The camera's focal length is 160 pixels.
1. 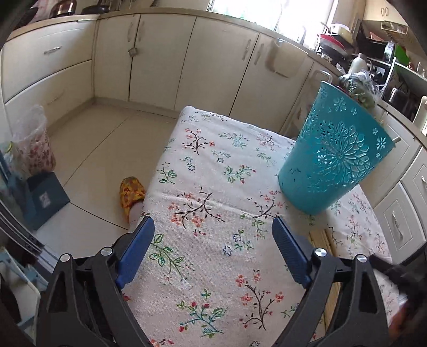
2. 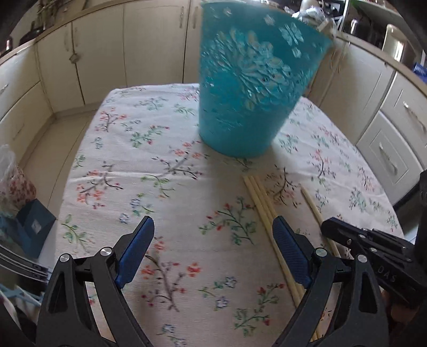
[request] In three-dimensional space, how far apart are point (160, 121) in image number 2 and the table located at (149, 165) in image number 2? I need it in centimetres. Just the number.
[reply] 8.2
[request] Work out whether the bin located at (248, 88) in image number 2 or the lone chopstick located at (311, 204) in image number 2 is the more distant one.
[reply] lone chopstick
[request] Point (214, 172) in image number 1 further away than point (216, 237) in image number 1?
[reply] Yes
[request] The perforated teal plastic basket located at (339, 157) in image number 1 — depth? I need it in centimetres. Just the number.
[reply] 14.0
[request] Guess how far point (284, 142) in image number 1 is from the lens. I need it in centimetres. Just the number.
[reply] 34.0
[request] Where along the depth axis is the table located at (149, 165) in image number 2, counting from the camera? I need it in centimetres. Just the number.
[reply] 16.5
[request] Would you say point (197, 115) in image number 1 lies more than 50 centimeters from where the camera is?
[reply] No
